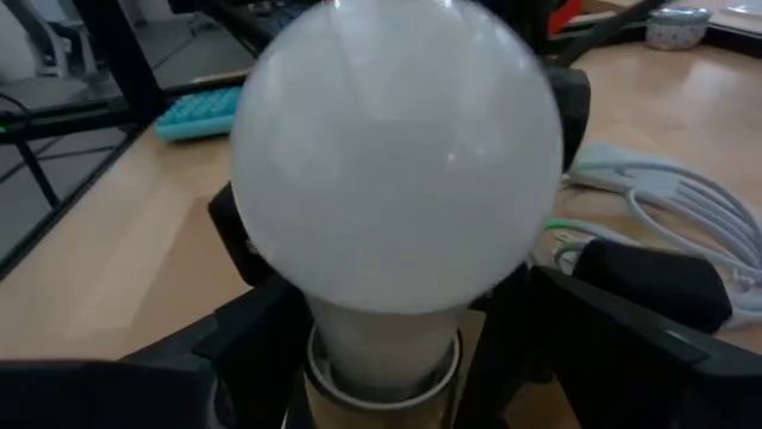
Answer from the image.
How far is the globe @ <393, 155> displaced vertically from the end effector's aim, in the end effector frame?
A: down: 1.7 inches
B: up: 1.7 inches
B: up: 1.7 inches
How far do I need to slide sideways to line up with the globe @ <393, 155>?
Left: 0.4 inches
